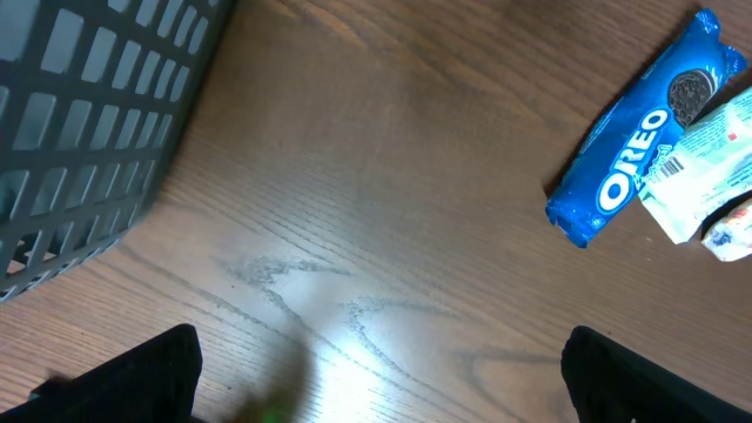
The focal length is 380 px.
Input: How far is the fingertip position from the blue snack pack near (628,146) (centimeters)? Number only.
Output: 28.9
